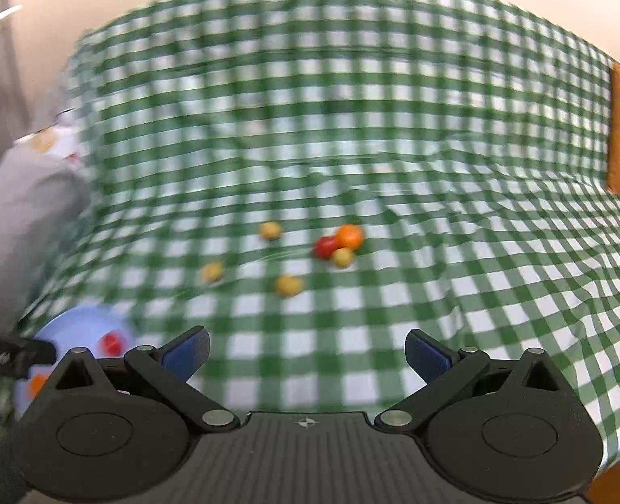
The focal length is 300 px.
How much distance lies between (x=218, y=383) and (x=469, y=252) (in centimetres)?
37.5

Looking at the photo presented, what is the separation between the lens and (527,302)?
12.94 inches

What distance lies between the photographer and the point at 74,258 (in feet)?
1.38

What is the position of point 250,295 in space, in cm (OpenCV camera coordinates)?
(-7.4, 5.4, 36.9)

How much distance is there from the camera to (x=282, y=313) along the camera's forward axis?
347 mm

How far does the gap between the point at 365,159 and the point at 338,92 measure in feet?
0.48

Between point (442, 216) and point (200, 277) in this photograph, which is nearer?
point (200, 277)

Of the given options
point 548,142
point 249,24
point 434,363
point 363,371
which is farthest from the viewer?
point 548,142

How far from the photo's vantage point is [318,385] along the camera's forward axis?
27.6cm

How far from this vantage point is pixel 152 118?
0.53m

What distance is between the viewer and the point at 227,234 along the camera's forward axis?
1.494 ft

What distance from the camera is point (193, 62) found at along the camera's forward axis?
49.1 cm

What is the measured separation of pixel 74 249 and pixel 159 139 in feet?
0.92

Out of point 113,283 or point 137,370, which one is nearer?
point 137,370

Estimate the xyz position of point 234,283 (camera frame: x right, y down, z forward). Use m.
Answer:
(-0.098, 0.041, 0.384)

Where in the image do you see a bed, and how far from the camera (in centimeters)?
(431, 158), 56.4 centimeters

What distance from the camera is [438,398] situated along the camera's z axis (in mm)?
62

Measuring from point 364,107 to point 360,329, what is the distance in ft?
1.44
